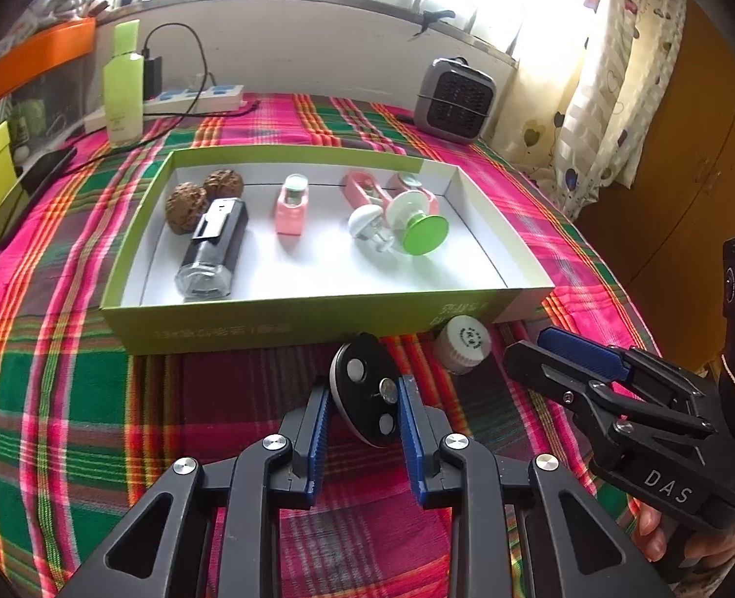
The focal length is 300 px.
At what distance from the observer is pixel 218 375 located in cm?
11.9

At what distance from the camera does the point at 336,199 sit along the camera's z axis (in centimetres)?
22.2

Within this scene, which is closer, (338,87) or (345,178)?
(345,178)

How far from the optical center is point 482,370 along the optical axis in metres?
0.158

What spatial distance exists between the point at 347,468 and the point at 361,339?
0.179 feet

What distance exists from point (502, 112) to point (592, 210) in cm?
50.9

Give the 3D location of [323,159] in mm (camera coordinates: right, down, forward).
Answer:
(-33, -108, 213)

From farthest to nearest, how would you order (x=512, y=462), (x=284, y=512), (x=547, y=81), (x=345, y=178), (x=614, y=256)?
(x=614, y=256), (x=547, y=81), (x=345, y=178), (x=284, y=512), (x=512, y=462)

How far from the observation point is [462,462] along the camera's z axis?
0.226ft

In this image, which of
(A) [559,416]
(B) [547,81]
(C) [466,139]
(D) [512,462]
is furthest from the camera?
(B) [547,81]

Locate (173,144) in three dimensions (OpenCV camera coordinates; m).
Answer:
(-0.204, -0.165, 0.239)

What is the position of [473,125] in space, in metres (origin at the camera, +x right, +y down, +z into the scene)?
(0.169, -0.277, 0.402)

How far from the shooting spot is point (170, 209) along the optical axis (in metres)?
0.146

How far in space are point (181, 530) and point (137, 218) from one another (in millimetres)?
145

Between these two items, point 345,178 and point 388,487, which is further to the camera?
point 345,178

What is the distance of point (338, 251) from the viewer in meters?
0.186

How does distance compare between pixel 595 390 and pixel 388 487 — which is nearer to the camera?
pixel 595 390

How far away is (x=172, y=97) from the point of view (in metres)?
0.287

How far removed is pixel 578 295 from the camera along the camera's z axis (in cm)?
24.0

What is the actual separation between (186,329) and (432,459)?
102 millimetres

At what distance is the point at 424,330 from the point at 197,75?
467mm

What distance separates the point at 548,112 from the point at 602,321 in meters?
0.608

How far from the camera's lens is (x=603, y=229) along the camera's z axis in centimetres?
78.6
